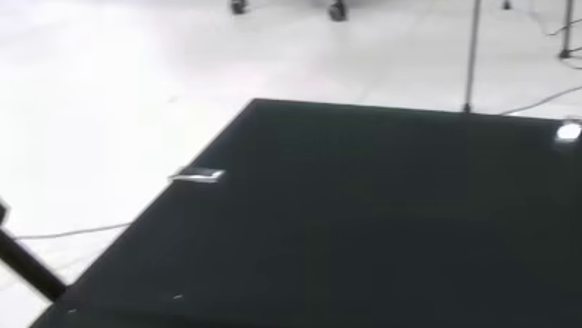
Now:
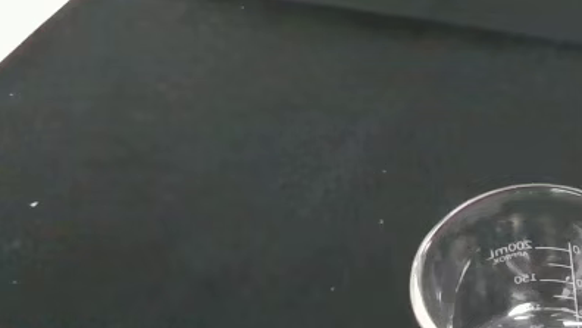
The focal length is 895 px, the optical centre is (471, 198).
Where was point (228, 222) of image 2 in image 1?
out of view
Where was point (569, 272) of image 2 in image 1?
out of view
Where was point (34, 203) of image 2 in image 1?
out of view
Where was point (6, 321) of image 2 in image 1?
out of view
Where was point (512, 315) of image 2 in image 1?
out of view
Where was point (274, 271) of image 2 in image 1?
out of view
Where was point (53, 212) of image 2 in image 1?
out of view
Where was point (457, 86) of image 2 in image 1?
out of view
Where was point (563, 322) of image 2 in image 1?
out of view
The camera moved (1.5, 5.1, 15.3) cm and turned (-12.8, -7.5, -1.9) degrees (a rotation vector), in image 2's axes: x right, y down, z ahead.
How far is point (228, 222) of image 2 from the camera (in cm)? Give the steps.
Match in image 1: out of view, so can't triangulate
Depth ≈ 41.4 cm
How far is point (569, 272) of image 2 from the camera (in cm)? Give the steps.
Match in image 1: out of view, so can't triangulate
Depth ≈ 28.7 cm
